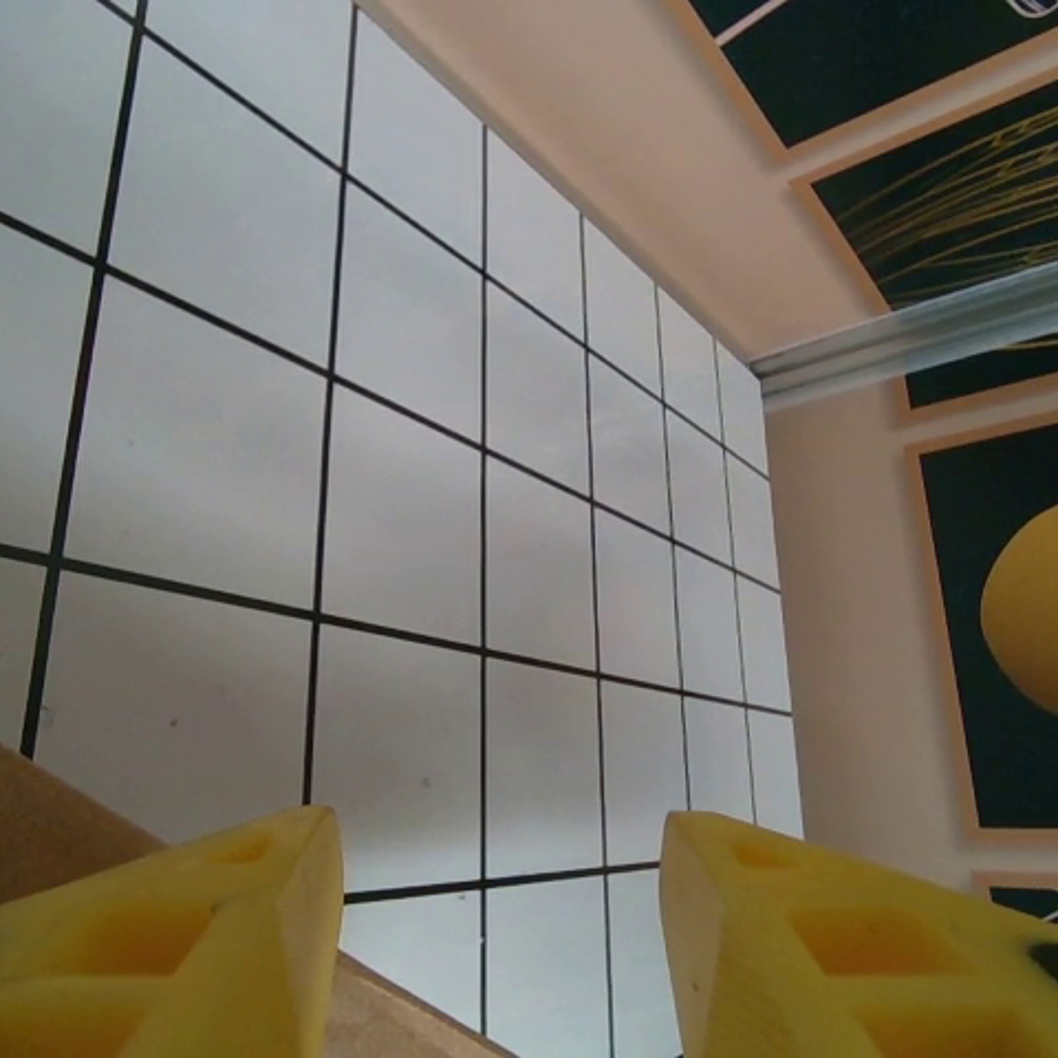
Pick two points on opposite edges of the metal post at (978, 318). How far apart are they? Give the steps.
Real size ≈ 5.5 cm
Opposite edges: (970, 288), (988, 352)
Apparent size = sqrt((988 - 970)^2 + (352 - 288)^2) = 66 px
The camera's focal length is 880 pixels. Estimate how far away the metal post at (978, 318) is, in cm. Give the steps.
Distance from the camera = focal length * real size / apparent size = 880 * 5.5 / 66 = 73.3 cm
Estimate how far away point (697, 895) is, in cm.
8.0
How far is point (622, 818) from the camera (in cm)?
46.8
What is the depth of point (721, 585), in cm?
63.2
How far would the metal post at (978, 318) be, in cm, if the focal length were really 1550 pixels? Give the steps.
Distance from the camera = focal length * real size / apparent size = 1550 * 5.5 / 66 = 129.2 cm
